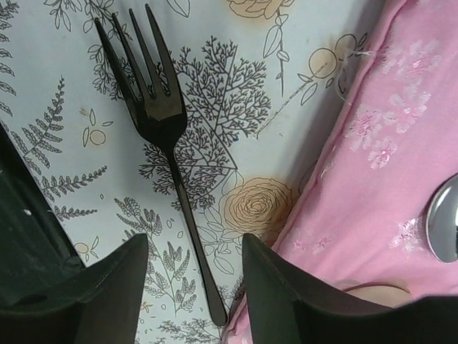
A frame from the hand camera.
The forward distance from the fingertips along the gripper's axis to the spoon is 23 mm.
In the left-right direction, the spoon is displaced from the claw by 133 mm to the right.
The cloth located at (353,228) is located 89 mm from the end effector's fingertips.
